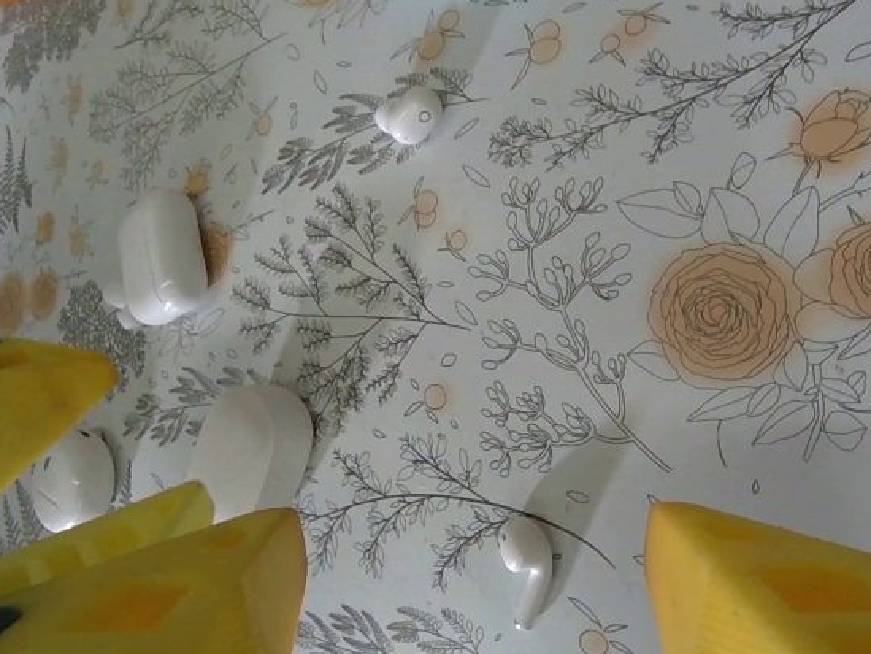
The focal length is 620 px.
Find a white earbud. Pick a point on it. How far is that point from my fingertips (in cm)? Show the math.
Where the fingertips would meet: pixel (475, 535), depth ~ 9.3 cm
White earbud: pixel (525, 559), depth ~ 18.2 cm
Ahead = object depth - fingertip depth = 18.2 - 9.3 = 8.9 cm
Right of the fingertips ~ 1.6 cm
Down from the fingertips ~ 4.1 cm
Straight-line distance = sqrt(ahead**2 + right**2 + down**2) = sqrt(8.9**2 + 1.6**2 + 4.1**2) = 9.9 cm
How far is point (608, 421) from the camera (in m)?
0.185
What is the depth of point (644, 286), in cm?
18.3
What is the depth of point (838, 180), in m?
0.160
